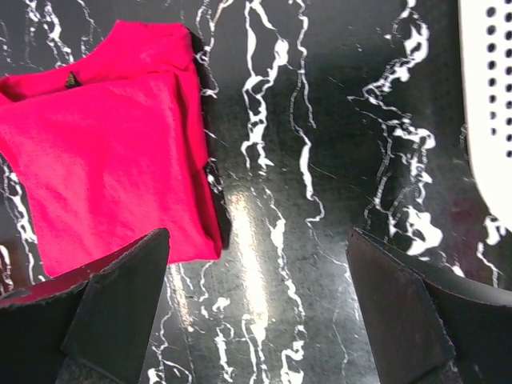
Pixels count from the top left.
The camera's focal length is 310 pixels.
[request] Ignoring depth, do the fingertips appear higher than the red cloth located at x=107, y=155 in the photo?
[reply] No.
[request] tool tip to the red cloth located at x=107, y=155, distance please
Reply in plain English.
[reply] My estimate: 20.8 cm.
